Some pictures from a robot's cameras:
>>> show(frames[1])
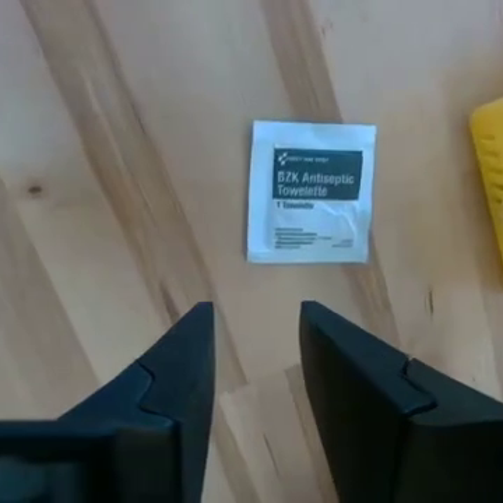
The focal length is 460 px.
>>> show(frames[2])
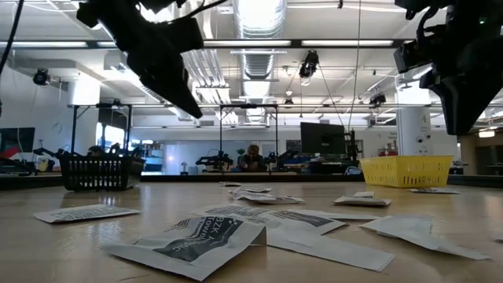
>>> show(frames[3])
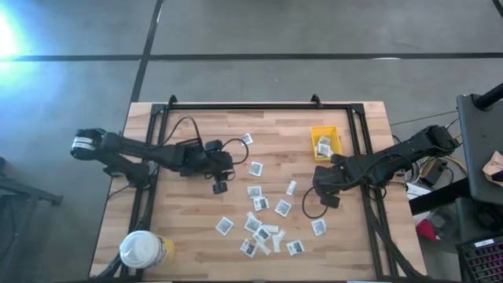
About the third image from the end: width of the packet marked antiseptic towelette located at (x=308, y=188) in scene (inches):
2.1
